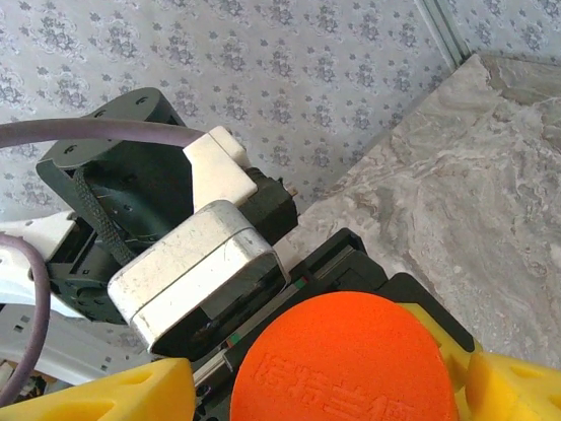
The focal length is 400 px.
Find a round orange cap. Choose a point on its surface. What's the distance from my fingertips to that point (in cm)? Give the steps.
Where the fingertips would meet: at (330, 374), depth ≈ 9.3 cm
Round orange cap: at (345, 387), depth ≈ 8.3 cm
Forward = object depth - fingertip depth = 8.3 - 9.3 = -1.0 cm
Right of the fingertips ≈ 0.3 cm
Down from the fingertips ≈ -0.1 cm
Straight-line distance = √(forward² + right² + down²) = √((-1.0)² + 0.3² + (-0.1)²) = 1.0 cm
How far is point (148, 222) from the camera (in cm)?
18.9
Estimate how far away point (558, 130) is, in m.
0.534
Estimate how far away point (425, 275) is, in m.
0.526
